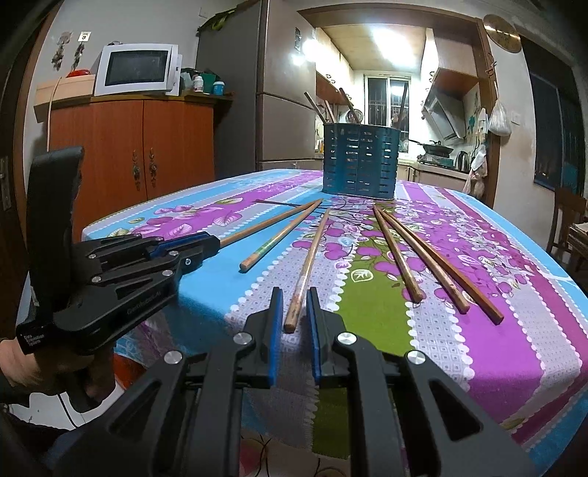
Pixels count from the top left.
- foreground pick, the orange cabinet at (x=135, y=154) vs pixel (x=352, y=177): pixel (x=352, y=177)
- pixel (x=247, y=313) camera range: 4.8 in
- depth to the holder at (x=360, y=161): 15.1 in
- distance from camera to pixel (x=125, y=142): 24.0 in
- camera range to pixel (x=327, y=65): 74.8 in
- pixel (x=467, y=144) z-depth: 60.4 in
- farther object (pixel (x=107, y=239) | pixel (x=436, y=252)): pixel (x=436, y=252)
